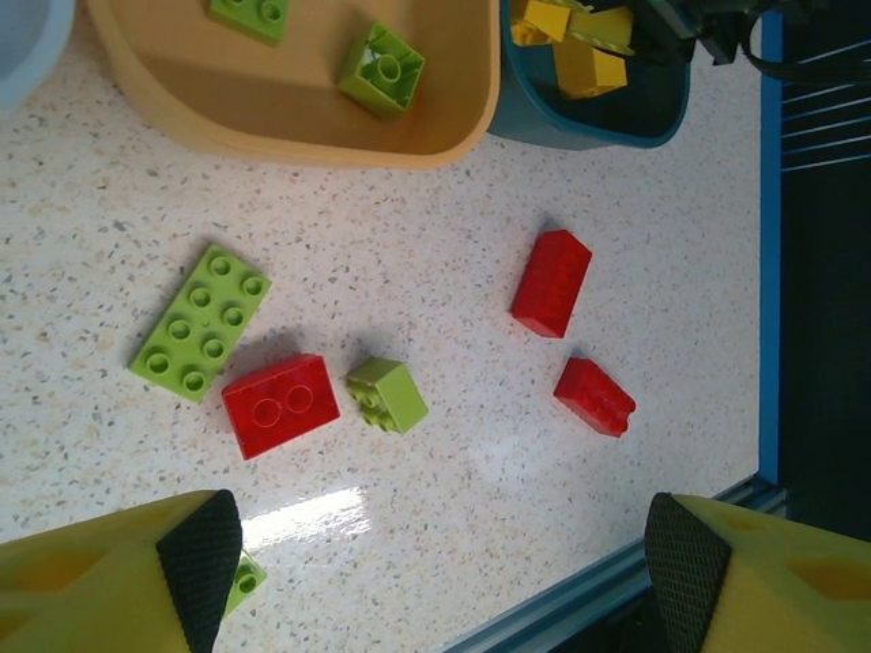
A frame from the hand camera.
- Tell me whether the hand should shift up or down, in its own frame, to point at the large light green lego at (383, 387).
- It's down in the gripper's frame.
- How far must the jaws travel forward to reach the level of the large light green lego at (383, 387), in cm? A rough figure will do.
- Close to 15 cm.
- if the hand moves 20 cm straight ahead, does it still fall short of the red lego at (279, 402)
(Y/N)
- N.
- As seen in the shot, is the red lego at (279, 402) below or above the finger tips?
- The red lego at (279, 402) appears above the finger tips in the shot.
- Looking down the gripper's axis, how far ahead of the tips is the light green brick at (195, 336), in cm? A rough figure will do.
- 13 cm in the pointing direction.
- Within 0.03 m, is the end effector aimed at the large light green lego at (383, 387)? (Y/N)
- N.
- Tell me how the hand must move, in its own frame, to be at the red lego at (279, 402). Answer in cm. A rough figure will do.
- Move the gripper 7 cm left, 7 cm down and 13 cm forward.
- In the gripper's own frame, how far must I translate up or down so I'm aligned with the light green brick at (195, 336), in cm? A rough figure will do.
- Go 3 cm down.
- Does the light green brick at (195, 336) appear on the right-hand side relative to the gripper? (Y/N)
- N.
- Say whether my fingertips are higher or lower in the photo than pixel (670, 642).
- In the photo, the fingertips appear higher than pixel (670, 642).
